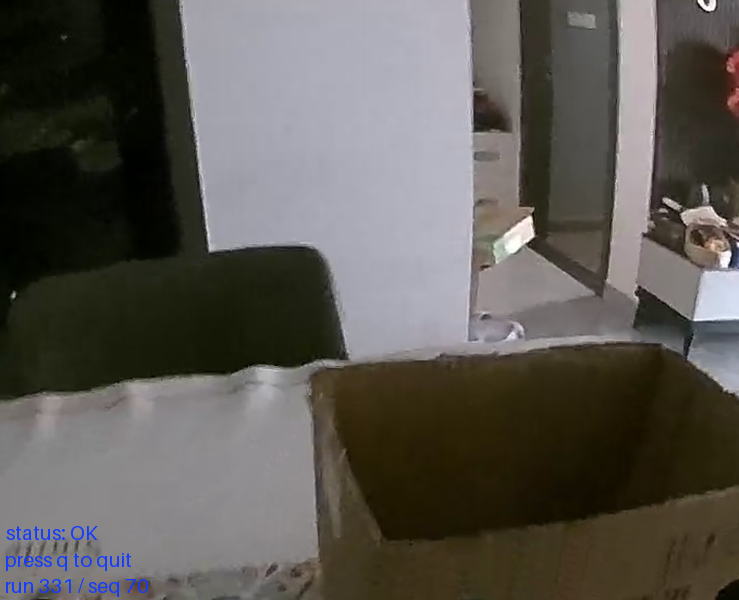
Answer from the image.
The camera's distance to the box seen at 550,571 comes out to 0.25 m.
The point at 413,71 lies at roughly 1.37 m from the camera.
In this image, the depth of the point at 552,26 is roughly 3.27 m.
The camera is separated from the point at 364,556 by 0.24 m.
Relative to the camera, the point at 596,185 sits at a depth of 3.17 m.
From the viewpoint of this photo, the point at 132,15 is 1.27 m away.
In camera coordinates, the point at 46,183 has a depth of 1.34 m.
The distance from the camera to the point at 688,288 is 2.23 m.
